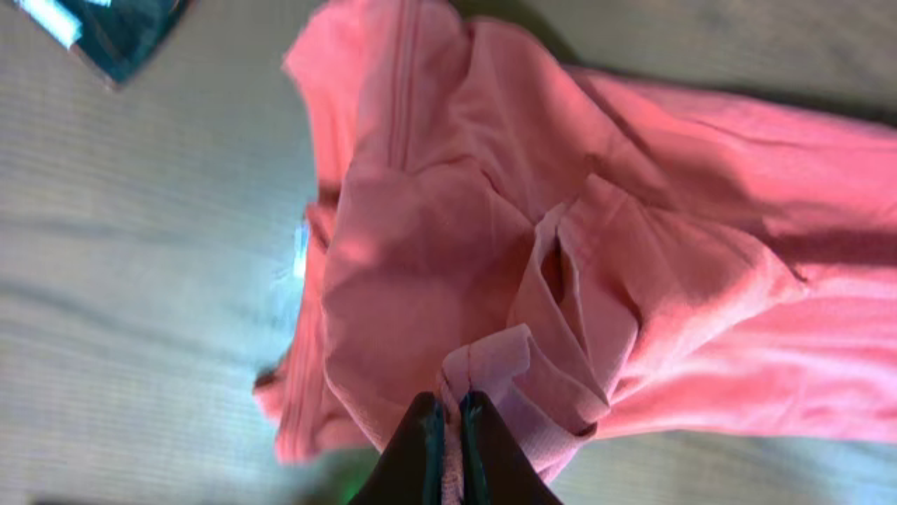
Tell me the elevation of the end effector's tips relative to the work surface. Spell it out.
Seven inches
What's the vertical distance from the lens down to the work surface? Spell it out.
Ten inches
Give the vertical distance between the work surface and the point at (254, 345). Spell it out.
Zero inches
